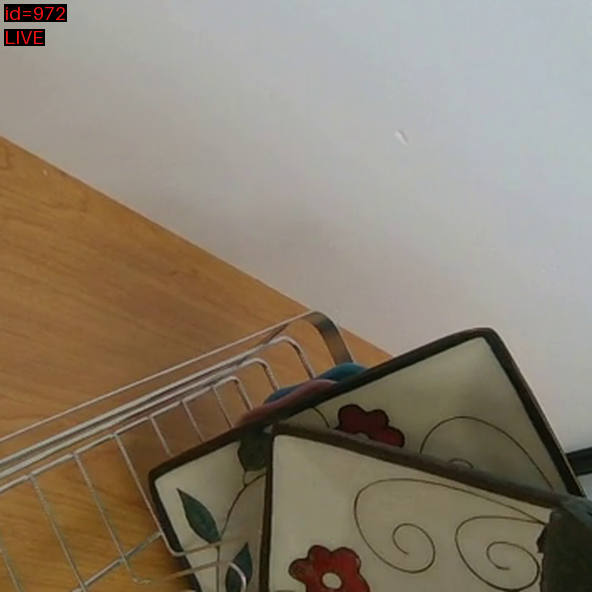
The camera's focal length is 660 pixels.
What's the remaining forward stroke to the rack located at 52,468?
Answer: Looks like 225 millimeters.
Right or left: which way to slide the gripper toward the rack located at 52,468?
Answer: Left, as far as I can tell.
